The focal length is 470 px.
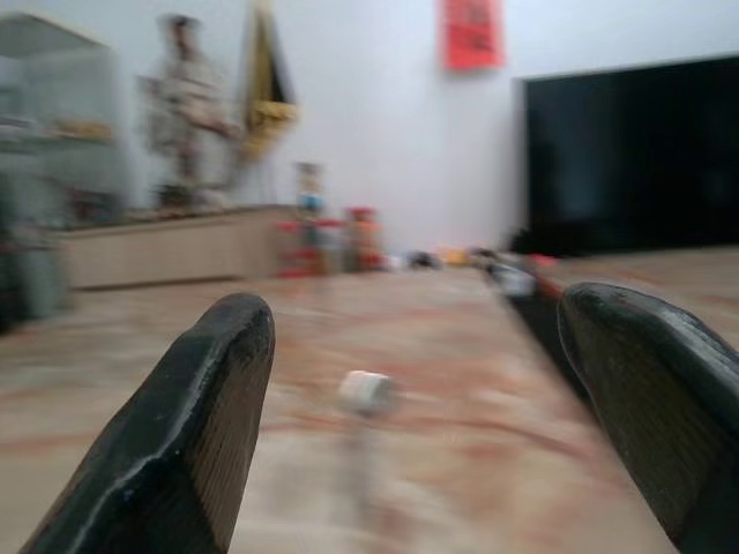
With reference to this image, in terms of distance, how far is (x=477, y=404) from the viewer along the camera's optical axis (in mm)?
402

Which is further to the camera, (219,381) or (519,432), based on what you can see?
(519,432)

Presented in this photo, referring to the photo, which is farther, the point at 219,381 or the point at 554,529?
the point at 554,529

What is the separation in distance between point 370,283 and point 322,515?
704mm

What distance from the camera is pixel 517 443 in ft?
1.10

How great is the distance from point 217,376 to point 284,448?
0.32 m

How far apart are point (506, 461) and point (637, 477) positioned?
261mm

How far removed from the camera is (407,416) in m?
0.39

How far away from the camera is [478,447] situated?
0.34m

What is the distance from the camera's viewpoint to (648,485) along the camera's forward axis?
75 millimetres

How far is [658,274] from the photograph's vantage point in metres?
0.83

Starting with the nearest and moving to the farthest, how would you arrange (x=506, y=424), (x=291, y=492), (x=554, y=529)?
(x=554, y=529)
(x=291, y=492)
(x=506, y=424)

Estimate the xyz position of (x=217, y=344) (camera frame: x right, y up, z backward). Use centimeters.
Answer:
(-2.3, -1.1, -7.3)

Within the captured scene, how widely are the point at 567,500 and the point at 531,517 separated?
27 millimetres

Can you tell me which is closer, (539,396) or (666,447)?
(666,447)

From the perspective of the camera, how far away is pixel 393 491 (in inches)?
11.59

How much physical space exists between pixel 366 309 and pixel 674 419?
0.75 metres

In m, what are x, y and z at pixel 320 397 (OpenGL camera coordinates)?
(-0.045, -0.119, -0.445)

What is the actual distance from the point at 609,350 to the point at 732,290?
80.3 centimetres

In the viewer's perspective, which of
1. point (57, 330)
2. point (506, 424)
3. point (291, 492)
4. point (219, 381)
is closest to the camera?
point (219, 381)

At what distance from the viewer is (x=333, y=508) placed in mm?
283

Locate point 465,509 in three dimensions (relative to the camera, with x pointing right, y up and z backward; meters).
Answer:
(0.058, -0.139, -0.271)

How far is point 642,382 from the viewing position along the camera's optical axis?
0.239 ft
